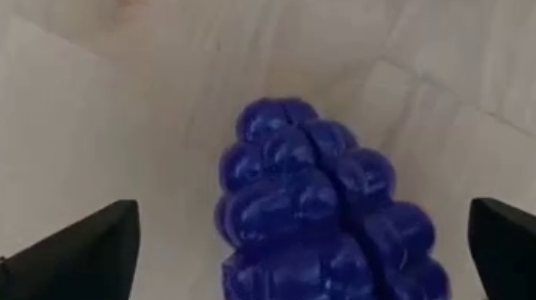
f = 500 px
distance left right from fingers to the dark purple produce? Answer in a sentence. Compared with the fingertips, the dark purple produce sits off to the side by 0.4 cm to the right.
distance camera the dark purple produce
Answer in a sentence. The dark purple produce is at a depth of 9.5 cm.
